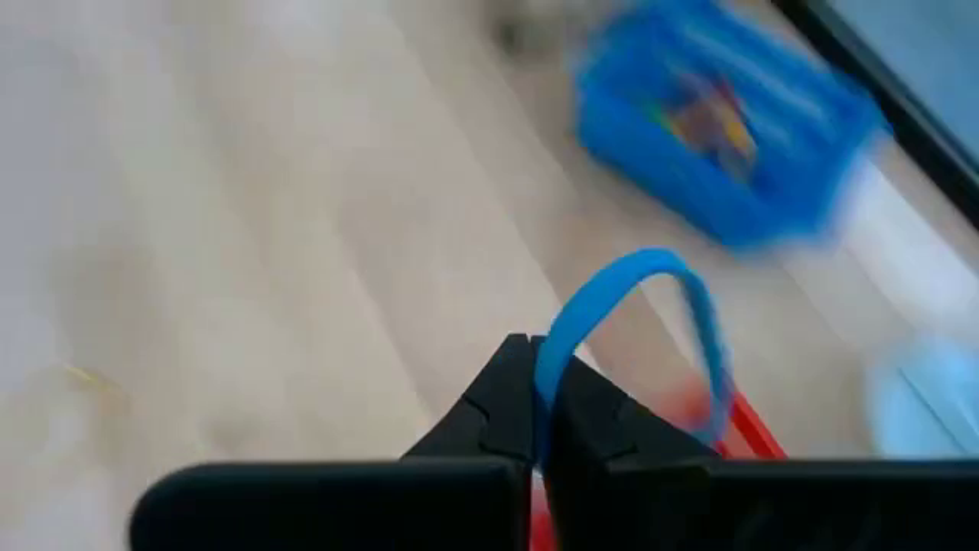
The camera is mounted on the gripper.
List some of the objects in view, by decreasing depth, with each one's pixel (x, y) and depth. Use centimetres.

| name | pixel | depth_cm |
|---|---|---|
| blue plastic basket | [808, 123] | 31.3 |
| light blue object | [923, 401] | 27.2 |

